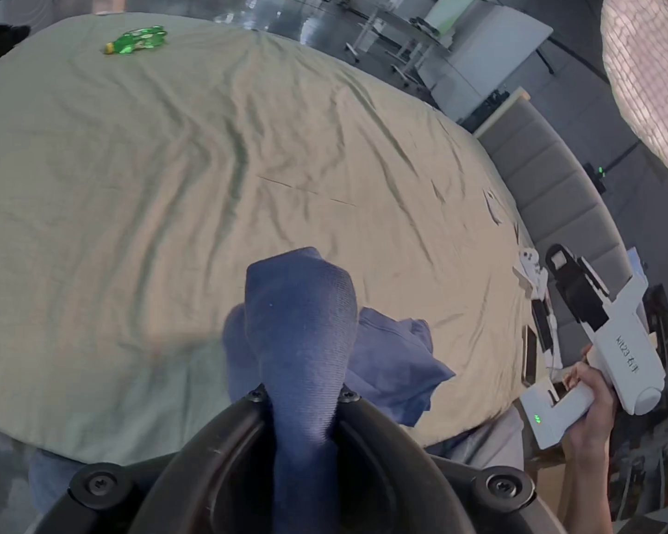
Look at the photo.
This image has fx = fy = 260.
Question: Given the surface at column 120, row 170 and the surface at column 325, row 215, return the one closer to the camera.
Answer: the surface at column 120, row 170

Question: How far would I have to move to get from the surface at column 385, row 50 to the surface at column 120, row 170 in a straight line?
Answer: 500.0 cm

Question: depth from camera for the surface at column 385, row 50
Answer: 350.1 cm

Question: How far is the surface at column 237, row 178 from where the picture was taken?
Answer: 33.4 cm

Question: Which lies at the greater depth: the surface at column 216, row 258 or the surface at column 216, row 364?
Answer: the surface at column 216, row 258

Question: Would you say the surface at column 490, row 325 lies more than 20 cm from where the camera is? Return a boolean.
Answer: true

Question: Using depth, how far is the surface at column 490, row 325 from the surface at column 237, row 178?
Answer: 55.3 cm

